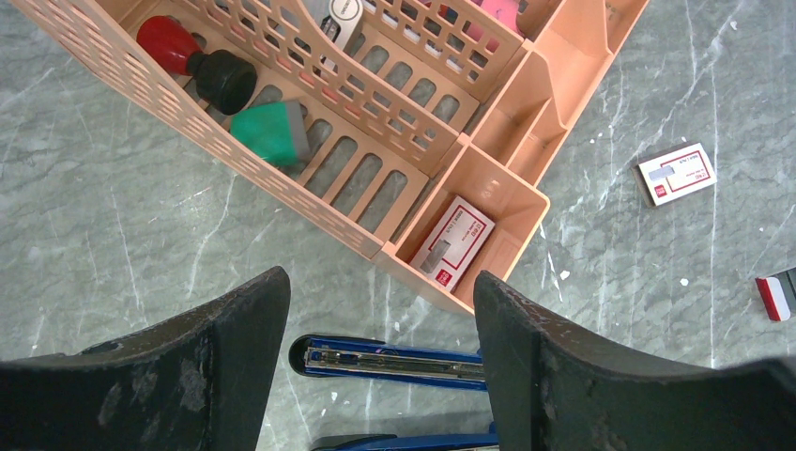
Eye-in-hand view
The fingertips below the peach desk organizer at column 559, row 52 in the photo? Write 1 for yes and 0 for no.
1
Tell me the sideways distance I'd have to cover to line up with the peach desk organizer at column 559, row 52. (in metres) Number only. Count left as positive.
-0.139
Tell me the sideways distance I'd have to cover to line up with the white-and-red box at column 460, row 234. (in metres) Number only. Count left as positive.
-0.053
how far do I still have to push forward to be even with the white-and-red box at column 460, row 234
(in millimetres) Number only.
110
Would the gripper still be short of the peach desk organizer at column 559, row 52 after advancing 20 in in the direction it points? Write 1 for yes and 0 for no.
0
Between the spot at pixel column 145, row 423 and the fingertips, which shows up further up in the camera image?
the fingertips
